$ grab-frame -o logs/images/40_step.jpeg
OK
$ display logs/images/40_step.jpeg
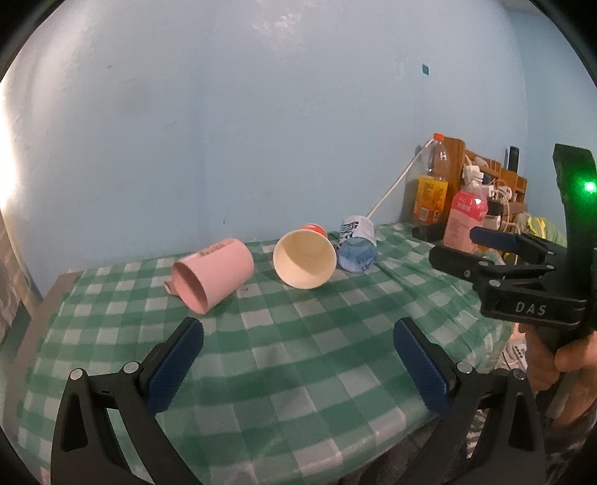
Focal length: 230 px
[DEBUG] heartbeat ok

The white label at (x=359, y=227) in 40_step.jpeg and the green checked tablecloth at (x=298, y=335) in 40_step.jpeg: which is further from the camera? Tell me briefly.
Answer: The white label, by depth.
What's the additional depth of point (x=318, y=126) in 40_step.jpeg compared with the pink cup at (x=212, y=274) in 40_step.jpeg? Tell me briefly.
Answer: Approximately 15.2 centimeters.
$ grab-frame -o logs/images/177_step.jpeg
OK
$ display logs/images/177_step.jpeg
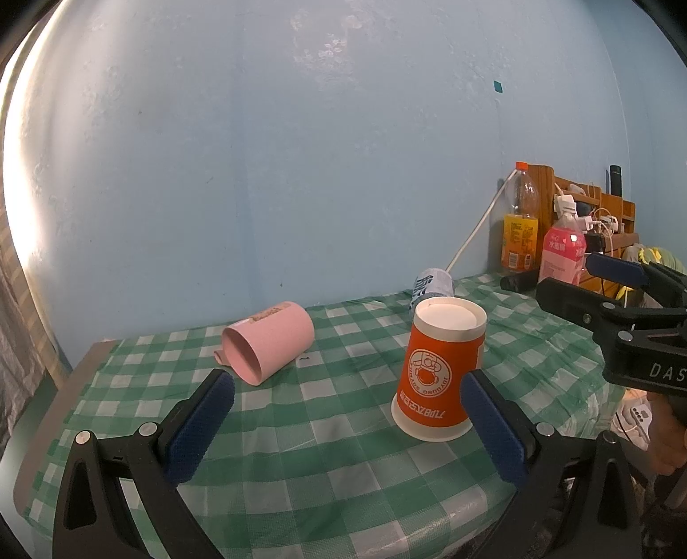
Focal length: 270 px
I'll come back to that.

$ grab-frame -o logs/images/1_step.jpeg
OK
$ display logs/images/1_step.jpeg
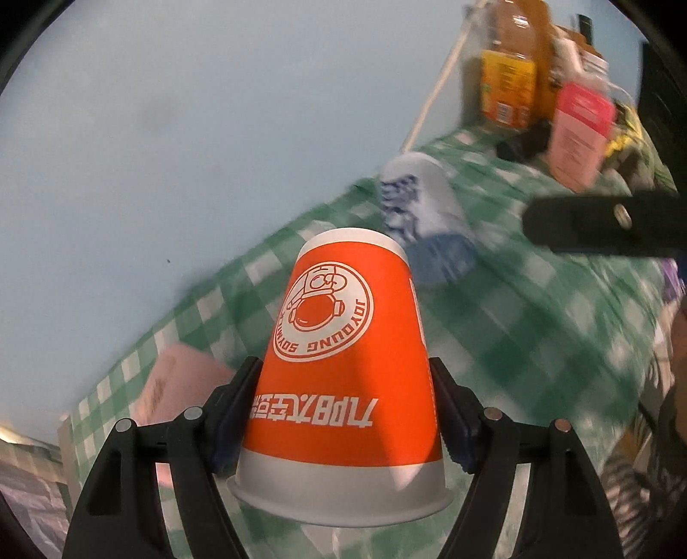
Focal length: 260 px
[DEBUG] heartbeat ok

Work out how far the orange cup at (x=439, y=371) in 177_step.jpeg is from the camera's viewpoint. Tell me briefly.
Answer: Estimated at 18.5 centimeters.
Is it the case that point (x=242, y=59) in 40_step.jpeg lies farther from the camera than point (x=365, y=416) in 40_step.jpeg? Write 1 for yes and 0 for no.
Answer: 1
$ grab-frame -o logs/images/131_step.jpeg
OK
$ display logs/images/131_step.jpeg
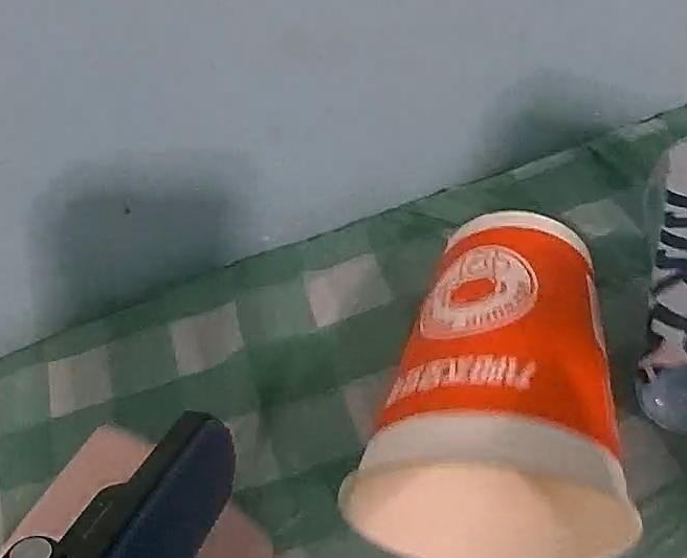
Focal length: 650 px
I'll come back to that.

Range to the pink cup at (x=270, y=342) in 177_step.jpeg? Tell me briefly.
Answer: 27.4 centimeters from the camera.
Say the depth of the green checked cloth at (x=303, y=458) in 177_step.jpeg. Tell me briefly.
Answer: Close to 19.0 centimeters.
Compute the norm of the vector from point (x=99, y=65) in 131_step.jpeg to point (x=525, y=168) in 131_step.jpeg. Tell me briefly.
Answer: About 20.5 centimeters.
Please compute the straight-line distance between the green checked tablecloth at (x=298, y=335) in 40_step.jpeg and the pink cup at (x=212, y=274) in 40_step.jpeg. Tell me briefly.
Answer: About 12.0 centimeters apart.
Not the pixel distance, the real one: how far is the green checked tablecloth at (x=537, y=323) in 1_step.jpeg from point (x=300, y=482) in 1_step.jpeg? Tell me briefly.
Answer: Close to 20.4 centimeters.
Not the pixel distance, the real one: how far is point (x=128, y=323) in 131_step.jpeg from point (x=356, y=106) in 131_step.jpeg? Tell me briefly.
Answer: I'd say 14.5 centimeters.
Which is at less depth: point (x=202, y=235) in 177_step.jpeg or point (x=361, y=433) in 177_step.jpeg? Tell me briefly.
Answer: point (x=361, y=433) in 177_step.jpeg
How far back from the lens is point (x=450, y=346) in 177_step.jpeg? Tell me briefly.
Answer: I'd say 17.9 centimeters.
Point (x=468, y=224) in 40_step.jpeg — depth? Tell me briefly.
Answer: Its depth is about 38.0 centimeters.
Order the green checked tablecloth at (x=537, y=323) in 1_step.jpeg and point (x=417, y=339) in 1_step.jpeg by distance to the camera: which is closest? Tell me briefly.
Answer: It's point (x=417, y=339) in 1_step.jpeg.
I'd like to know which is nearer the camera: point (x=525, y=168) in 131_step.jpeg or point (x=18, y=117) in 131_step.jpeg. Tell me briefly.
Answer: Point (x=18, y=117) in 131_step.jpeg is closer to the camera.
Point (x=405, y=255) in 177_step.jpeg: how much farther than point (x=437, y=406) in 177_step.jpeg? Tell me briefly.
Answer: Something like 32.0 centimeters.
